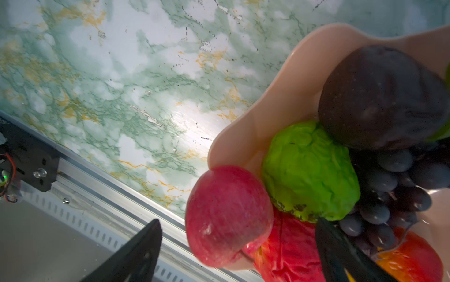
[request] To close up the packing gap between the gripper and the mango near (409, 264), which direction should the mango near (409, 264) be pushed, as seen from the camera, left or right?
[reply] left
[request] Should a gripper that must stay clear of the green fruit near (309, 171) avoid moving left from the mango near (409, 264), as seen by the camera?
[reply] yes
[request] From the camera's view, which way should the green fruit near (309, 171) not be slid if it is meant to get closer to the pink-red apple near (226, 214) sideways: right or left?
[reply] right
